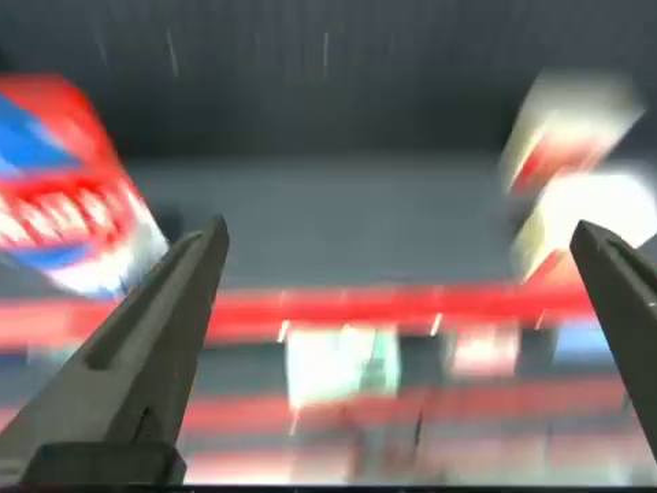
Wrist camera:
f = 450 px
* **point (319, 264) depth value:** 385 mm
* **point (193, 56) observed depth:** 517 mm
* **point (501, 395) depth:** 738 mm
* **range to point (312, 295):** 372 mm
* **depth reading for point (568, 182):** 331 mm
* **point (32, 317) distance from point (319, 264):** 227 mm
* **measured depth of point (552, 82):** 375 mm
* **point (32, 317) depth value:** 373 mm
